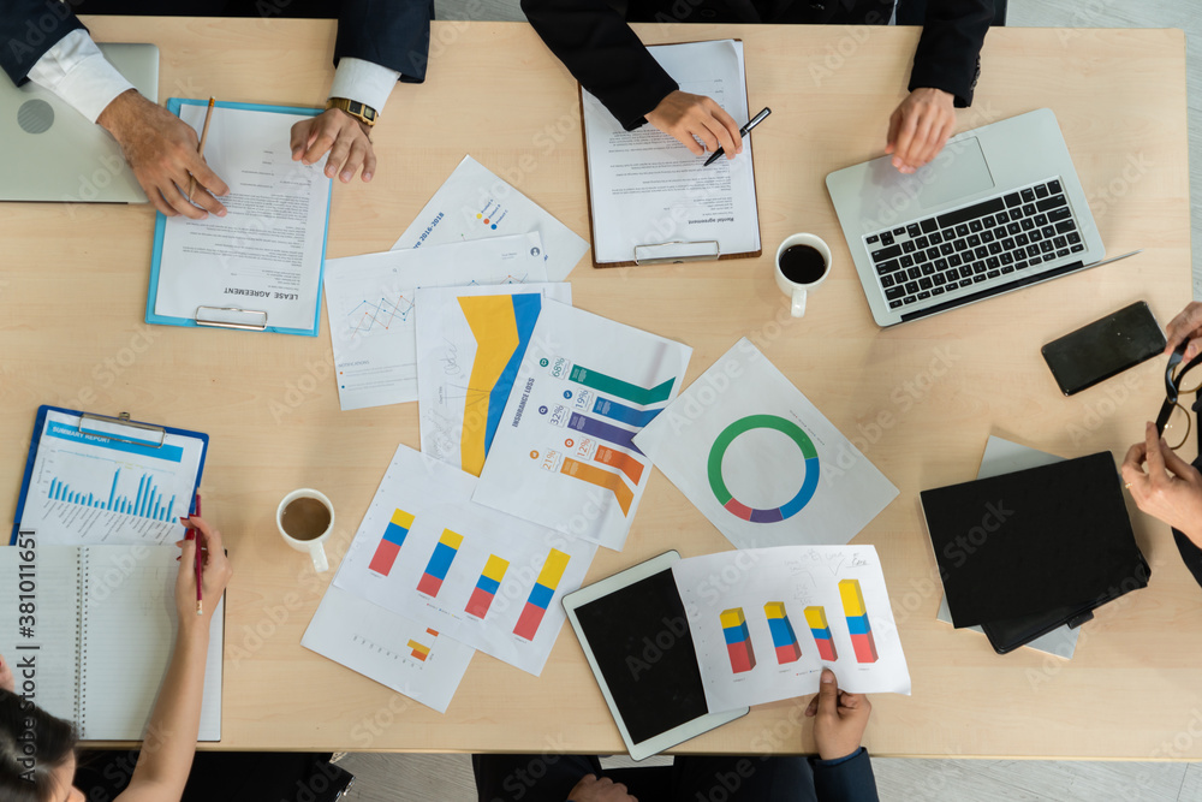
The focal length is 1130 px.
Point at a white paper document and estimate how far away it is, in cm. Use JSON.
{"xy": [463, 564], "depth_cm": 150.4}
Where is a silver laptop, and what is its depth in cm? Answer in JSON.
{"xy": [967, 219], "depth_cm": 156.3}
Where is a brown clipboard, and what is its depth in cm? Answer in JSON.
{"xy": [672, 243], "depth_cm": 157.6}
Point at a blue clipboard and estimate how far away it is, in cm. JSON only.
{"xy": [164, 223], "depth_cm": 156.6}
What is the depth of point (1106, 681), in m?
1.487
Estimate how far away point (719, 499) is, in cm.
152.7
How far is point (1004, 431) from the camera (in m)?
1.553
